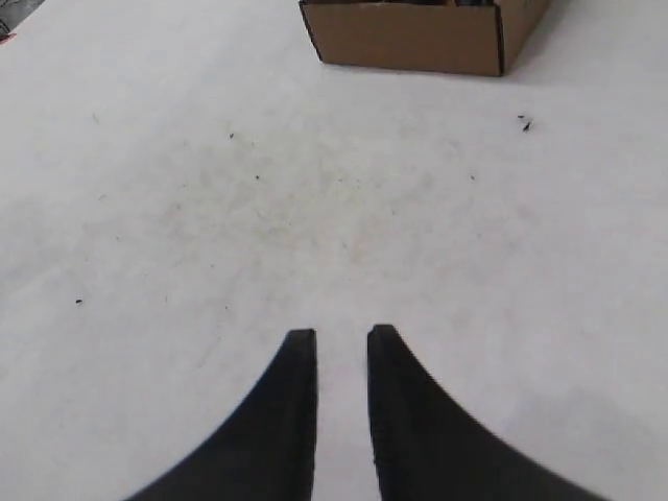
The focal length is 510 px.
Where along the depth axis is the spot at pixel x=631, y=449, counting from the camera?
6.6 inches.
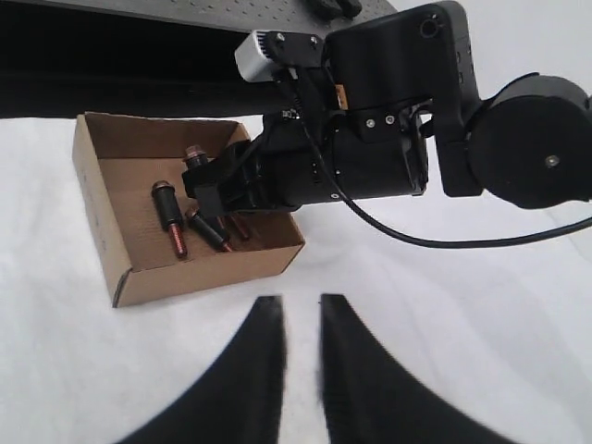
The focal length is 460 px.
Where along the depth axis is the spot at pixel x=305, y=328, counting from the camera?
15.1 inches.
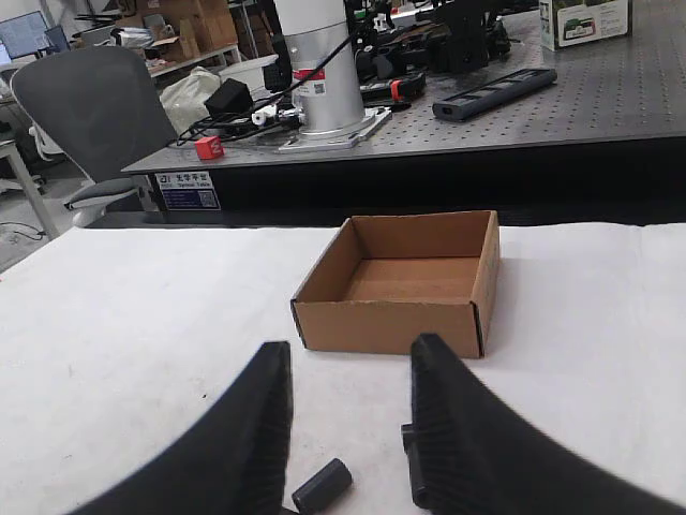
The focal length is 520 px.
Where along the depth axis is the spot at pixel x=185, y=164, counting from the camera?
32.2 inches.
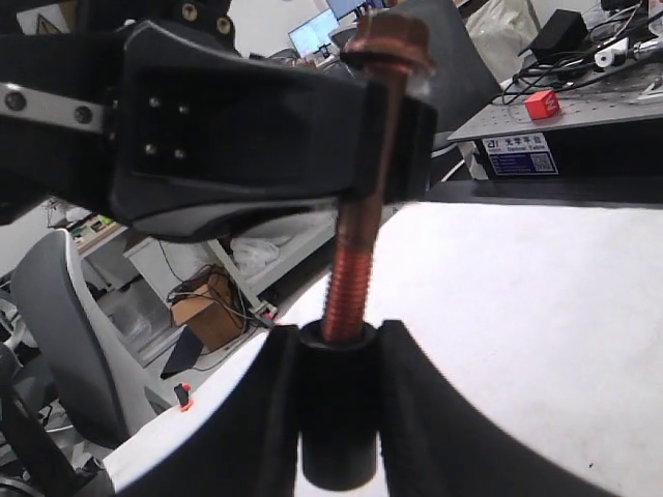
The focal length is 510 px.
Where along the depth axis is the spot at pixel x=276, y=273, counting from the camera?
85.1 inches.
